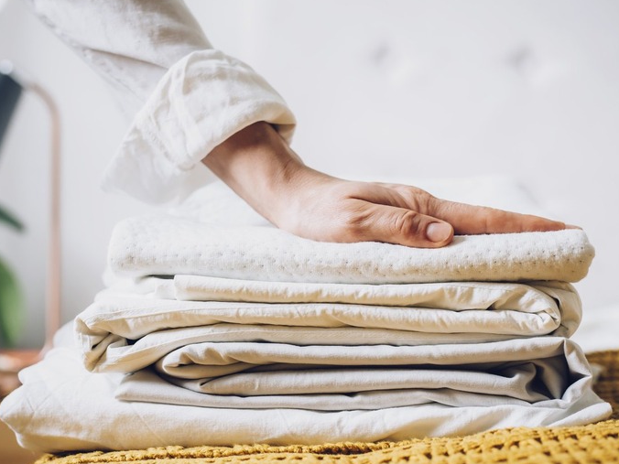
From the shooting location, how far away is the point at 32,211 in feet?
5.65

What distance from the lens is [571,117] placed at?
1.19 m

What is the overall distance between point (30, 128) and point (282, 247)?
1451 mm

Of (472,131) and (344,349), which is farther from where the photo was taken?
(472,131)

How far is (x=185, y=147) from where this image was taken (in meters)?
0.59

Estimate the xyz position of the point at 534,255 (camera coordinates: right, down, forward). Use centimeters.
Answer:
(16, 2, 45)

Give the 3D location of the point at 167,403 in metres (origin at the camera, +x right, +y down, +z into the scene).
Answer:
(-0.11, 0.13, 0.48)

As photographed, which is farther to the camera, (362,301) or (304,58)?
(304,58)

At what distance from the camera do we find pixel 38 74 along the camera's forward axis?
5.50ft

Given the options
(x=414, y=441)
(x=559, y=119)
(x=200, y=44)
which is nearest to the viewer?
(x=414, y=441)

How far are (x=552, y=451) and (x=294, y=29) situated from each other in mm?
1063

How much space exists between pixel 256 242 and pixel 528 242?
204 millimetres

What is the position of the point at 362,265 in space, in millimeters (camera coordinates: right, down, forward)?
(39, 25, 466)

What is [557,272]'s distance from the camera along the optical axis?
1.50ft

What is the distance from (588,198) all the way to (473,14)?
16.4 inches

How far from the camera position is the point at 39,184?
1.72 meters

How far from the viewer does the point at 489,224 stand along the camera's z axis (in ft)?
1.65

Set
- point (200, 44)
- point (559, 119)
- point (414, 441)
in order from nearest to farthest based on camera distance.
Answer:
point (414, 441), point (200, 44), point (559, 119)

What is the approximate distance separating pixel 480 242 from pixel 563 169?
0.83 metres

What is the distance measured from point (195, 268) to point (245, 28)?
3.17 ft

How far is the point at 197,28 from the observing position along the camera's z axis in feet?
2.16

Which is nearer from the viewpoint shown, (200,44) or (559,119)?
(200,44)

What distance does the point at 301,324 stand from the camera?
47 centimetres
